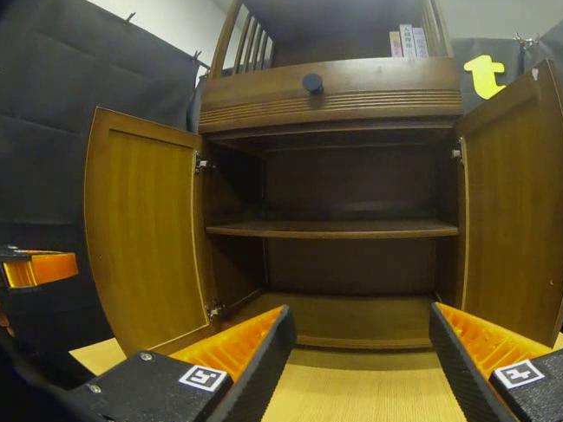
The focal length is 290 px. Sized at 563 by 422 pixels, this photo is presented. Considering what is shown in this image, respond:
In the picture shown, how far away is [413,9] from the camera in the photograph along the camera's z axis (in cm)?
60.6

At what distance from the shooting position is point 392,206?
2.605ft

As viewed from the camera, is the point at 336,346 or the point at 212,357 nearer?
the point at 212,357

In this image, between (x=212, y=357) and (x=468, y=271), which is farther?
(x=468, y=271)

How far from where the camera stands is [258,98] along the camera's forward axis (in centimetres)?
54.0

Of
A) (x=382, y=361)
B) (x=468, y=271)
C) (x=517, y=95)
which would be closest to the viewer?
(x=517, y=95)

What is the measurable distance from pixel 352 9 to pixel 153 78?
93.5cm

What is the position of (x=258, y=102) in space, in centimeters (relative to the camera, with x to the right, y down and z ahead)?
(-5.8, -25.0, 54.0)

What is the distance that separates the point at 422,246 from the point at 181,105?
4.353ft

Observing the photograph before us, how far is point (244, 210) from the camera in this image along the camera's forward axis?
2.682ft

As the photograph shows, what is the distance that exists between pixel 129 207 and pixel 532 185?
1.942 ft

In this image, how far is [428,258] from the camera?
2.591 feet

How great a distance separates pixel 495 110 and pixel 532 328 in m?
0.344

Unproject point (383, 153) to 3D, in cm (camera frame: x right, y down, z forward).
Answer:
(30.9, -19.9, 78.8)

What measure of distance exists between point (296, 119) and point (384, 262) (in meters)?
0.596

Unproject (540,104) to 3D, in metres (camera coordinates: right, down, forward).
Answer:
(0.260, -0.125, 0.173)

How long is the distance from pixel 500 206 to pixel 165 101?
54.60 inches

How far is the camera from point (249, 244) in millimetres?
869

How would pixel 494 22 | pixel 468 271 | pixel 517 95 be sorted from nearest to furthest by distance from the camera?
pixel 517 95
pixel 468 271
pixel 494 22

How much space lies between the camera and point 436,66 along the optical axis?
426 millimetres

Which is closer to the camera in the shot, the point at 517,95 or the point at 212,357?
the point at 212,357

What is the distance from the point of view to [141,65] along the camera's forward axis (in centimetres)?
98.7

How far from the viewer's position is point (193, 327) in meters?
0.566
